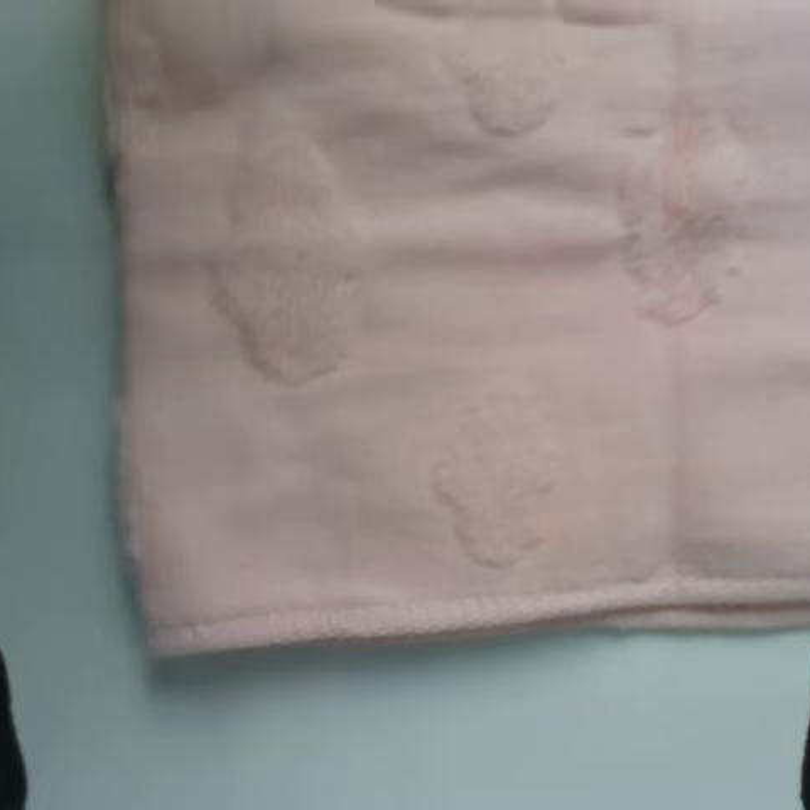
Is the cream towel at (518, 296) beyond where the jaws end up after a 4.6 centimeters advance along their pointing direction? yes
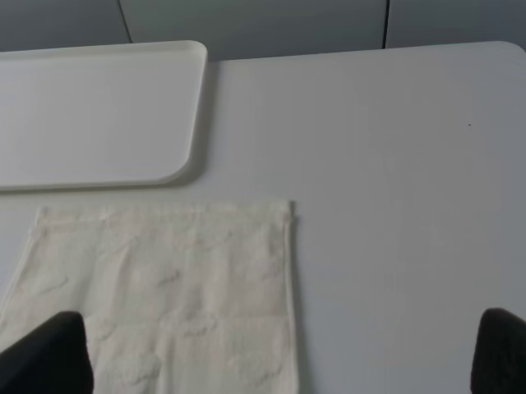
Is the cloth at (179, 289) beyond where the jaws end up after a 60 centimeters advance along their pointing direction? no
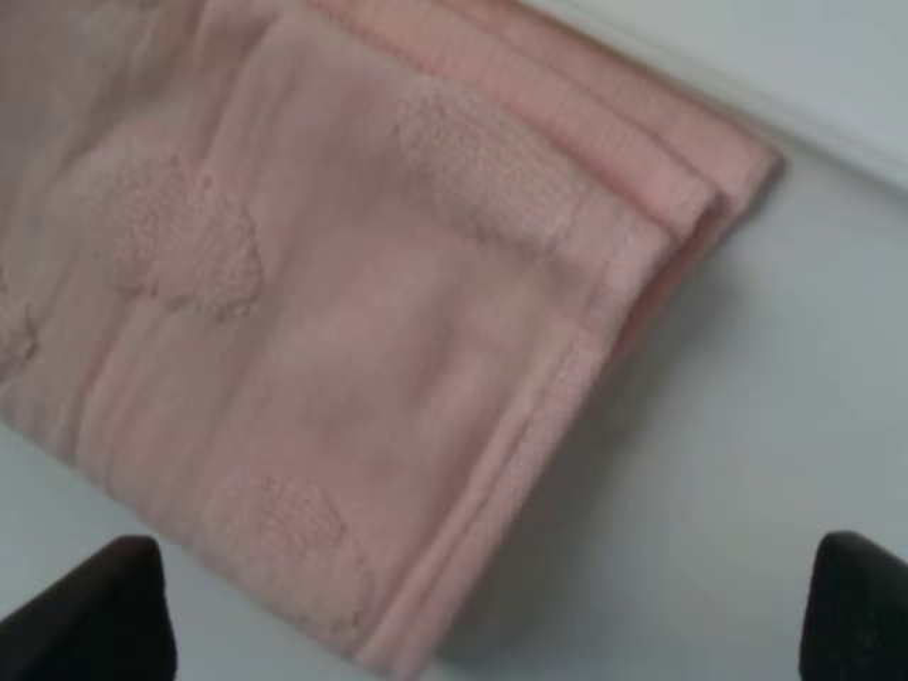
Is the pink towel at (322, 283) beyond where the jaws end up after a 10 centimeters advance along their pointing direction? no
